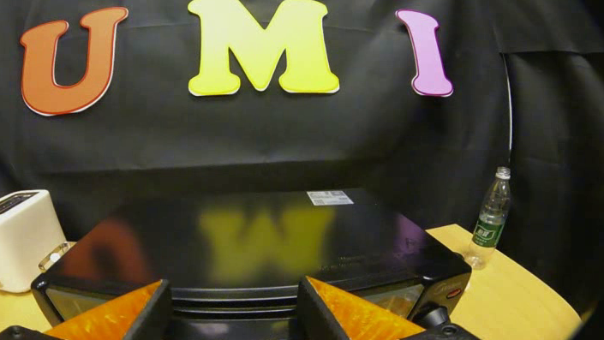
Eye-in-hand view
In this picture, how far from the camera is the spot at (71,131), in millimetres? Close to 412 millimetres.
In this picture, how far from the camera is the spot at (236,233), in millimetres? Close to 207 millimetres.
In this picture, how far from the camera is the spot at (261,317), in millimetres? Close to 133 millimetres.
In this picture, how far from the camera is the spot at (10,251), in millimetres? Close to 202 millimetres.
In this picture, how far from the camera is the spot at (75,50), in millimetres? Close to 387 millimetres.
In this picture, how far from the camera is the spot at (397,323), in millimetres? Close to 93 millimetres.
